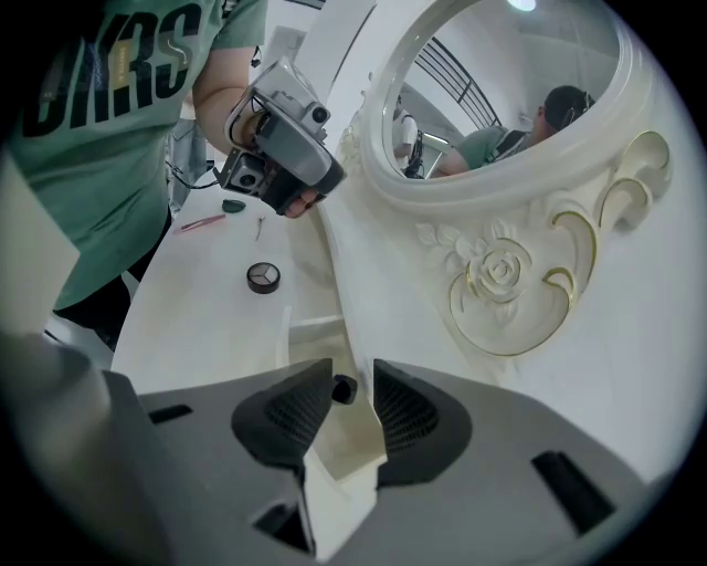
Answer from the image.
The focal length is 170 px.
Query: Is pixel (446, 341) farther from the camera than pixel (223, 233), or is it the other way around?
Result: Pixel (223, 233) is the farther one.
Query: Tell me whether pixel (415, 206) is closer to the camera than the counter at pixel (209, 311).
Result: No.
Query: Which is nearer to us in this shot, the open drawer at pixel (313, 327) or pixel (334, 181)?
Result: Going with pixel (334, 181).
